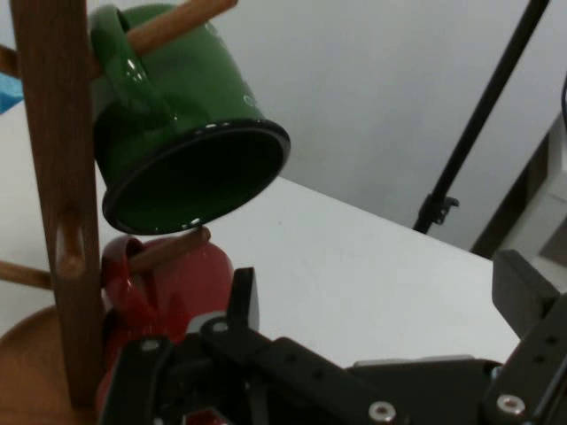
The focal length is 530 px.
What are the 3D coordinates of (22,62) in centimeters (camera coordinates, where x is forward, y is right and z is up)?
(18.7, -9.0, 5.2)

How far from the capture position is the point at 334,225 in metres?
0.547

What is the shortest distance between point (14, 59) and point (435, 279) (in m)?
0.424

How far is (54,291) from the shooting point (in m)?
0.275

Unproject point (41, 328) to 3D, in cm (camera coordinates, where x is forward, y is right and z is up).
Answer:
(39.1, -17.5, -8.4)

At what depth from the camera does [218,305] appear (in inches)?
12.75

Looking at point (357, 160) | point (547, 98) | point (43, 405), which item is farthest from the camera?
point (357, 160)

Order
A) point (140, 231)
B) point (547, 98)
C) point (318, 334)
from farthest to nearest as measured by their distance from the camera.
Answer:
point (547, 98) → point (318, 334) → point (140, 231)

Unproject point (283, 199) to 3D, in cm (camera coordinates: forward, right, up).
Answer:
(56.0, 0.0, 1.3)

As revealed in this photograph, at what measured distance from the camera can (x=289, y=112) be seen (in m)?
0.948

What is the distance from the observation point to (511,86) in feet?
2.667

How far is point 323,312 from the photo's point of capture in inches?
18.37

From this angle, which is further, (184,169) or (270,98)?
(270,98)

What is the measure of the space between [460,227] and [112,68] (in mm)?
917

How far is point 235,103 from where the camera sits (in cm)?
22.0

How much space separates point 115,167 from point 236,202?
0.257ft

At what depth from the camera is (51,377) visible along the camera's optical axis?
1.201 feet

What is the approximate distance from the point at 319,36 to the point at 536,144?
1.273 ft

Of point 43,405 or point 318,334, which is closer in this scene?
point 43,405

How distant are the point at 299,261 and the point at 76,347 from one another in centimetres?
23.6

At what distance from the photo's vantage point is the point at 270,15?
826 millimetres

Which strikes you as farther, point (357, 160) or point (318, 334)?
point (357, 160)

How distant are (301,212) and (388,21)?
393mm
